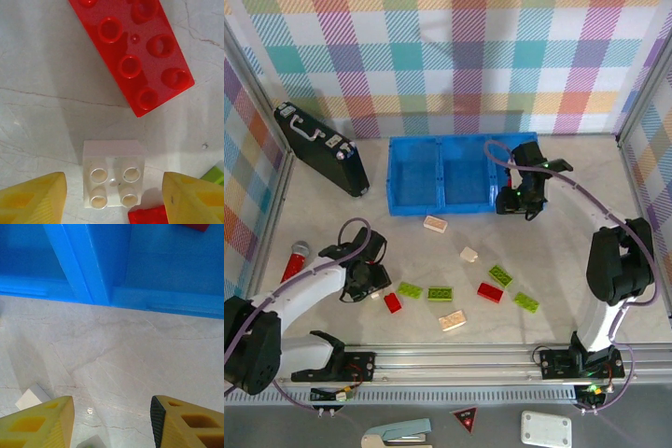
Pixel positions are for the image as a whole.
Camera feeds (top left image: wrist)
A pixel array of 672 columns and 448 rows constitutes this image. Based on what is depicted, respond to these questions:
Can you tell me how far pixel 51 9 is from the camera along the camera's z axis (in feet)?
0.28

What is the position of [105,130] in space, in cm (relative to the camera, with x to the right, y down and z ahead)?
(-0.4, 1.1, 10.6)

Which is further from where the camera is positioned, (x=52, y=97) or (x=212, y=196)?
(x=52, y=97)

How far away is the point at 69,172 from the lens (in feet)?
0.37

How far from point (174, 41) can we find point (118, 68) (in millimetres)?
26

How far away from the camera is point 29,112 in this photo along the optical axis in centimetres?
9.8

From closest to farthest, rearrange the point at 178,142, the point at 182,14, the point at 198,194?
the point at 198,194
the point at 182,14
the point at 178,142

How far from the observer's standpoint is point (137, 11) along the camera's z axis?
7.2 cm

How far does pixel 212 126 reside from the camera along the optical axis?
0.11m

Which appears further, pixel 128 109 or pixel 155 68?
pixel 128 109

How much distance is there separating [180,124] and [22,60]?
0.09 m

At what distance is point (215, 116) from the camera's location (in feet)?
0.37

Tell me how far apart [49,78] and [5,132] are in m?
0.04

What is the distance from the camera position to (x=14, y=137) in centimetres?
10.2

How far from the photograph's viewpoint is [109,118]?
0.10 metres

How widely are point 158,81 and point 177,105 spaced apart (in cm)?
3.2

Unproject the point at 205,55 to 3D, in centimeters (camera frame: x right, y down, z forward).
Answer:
(5.1, -3.1, 10.0)
